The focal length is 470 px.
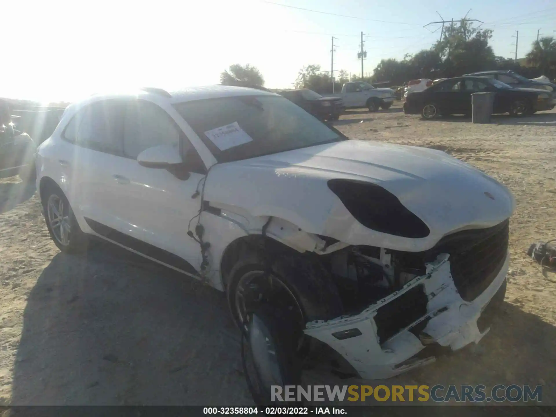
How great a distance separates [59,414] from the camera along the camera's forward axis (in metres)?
2.76

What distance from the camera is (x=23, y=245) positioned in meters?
5.70

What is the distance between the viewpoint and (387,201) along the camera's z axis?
2.54 metres

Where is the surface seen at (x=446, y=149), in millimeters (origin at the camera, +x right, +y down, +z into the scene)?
(3576, -1245, 9992)

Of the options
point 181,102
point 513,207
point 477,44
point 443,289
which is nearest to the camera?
point 443,289

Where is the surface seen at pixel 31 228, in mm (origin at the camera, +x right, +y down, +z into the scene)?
(-3351, 277, 6395)

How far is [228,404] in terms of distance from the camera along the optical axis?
2.78 meters

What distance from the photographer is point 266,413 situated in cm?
255

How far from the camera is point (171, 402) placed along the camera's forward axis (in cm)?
281

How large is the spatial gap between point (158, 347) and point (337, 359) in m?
1.49

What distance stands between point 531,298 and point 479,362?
1016mm

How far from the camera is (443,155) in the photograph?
353 centimetres

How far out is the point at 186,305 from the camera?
13.0 feet

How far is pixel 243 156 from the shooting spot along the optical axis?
3.35m

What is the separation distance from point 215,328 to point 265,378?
3.65ft

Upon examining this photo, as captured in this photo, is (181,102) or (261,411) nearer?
(261,411)

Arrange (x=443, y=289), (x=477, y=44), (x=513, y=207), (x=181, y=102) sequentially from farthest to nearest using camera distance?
1. (x=477, y=44)
2. (x=181, y=102)
3. (x=513, y=207)
4. (x=443, y=289)

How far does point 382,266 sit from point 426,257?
0.25 m

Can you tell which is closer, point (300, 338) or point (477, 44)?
point (300, 338)

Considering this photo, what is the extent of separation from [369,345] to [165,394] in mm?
1362

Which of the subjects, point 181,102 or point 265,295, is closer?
point 265,295

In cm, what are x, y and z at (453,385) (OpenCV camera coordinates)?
(106, 107, 283)

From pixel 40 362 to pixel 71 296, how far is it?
1017 mm
